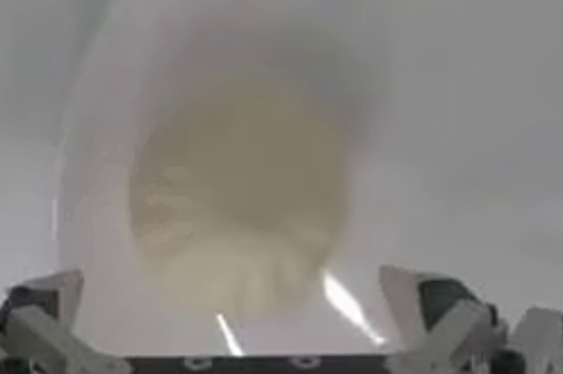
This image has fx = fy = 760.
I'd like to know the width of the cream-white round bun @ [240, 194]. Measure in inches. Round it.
3
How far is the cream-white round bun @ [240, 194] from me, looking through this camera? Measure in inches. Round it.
11
